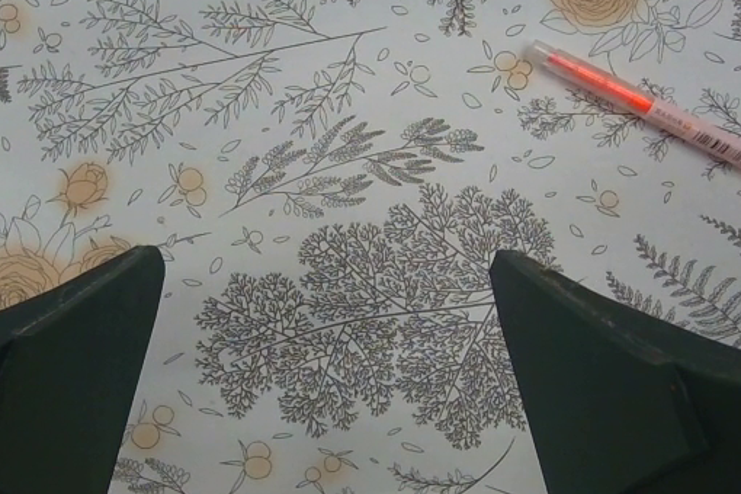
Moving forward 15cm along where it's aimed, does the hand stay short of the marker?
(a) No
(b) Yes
(a) No
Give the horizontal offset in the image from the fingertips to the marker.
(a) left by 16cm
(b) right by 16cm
(b) right by 16cm
